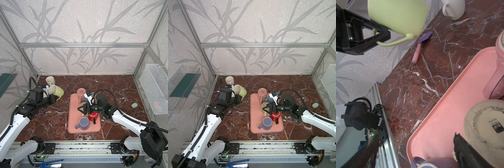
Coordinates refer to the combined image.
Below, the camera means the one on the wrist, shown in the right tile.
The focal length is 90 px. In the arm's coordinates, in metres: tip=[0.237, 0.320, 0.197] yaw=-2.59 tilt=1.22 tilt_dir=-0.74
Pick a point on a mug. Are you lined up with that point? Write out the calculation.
Mug: at (397, 15)
Spot straight below the gripper: (464, 151)
Offset right in the picture ≈ 0.001 m
Offset up in the picture ≈ 0.184 m
Picture right, in the arm's axes = (cos(yaw), sin(yaw)) = (cos(-2.59), sin(-2.59)) = (-0.852, -0.524)
Picture up, in the arm's axes = (-sin(yaw), cos(yaw)) = (0.524, -0.852)
Move = offset right × picture right + offset up × picture up = 0.001 × (-0.852, -0.524) + 0.184 × (0.524, -0.852) = (0.096, -0.157) m
Goal = tip + move = (0.237, 0.320) + (0.096, -0.157) = (0.333, 0.163) m
Distance to move = √(0.096² + (-0.157)²) = 0.184 m
Lined up (within 0.02 m)? 0.184 ≥ 0.02, so no
